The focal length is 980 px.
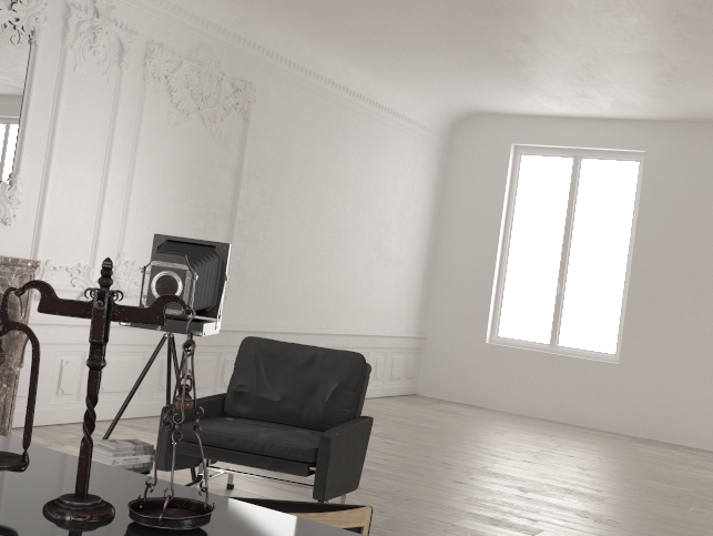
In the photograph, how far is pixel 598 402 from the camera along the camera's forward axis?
11953 mm

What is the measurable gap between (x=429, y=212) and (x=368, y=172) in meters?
1.78

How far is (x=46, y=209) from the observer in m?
7.20

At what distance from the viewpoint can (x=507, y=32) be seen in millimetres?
8860

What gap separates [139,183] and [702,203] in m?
6.84

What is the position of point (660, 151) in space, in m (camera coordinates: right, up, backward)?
(3.70, 1.42, -11.81)

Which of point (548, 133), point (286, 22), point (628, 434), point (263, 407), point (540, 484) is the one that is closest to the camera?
point (263, 407)

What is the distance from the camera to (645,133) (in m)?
11.9

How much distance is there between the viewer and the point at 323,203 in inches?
416

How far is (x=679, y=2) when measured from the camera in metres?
7.37

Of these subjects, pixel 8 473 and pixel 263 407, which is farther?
pixel 263 407

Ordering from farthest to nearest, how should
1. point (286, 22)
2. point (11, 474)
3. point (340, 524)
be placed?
point (286, 22)
point (340, 524)
point (11, 474)

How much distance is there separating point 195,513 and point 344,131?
29.8 ft

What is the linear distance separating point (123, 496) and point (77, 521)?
23cm

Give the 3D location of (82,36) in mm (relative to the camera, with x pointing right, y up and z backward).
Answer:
(-2044, 1732, -7342)

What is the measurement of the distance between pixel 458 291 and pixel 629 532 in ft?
22.0

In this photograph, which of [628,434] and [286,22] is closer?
[286,22]

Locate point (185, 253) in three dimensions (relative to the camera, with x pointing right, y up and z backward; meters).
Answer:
(-1.08, 0.09, -6.23)

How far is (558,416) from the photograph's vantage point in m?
12.2

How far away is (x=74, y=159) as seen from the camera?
742 centimetres

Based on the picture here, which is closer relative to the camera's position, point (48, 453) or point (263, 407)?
point (48, 453)

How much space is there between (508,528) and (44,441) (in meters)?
3.24

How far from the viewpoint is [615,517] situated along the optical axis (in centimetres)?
683
